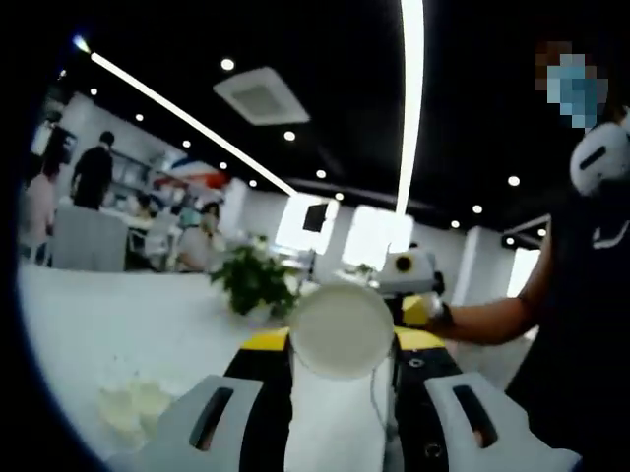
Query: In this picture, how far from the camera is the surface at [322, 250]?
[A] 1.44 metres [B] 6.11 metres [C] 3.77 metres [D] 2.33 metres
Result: B
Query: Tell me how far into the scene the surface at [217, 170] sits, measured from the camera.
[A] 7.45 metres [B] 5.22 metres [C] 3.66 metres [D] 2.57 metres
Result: B
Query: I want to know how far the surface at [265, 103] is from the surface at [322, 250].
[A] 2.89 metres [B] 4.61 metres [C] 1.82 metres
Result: B
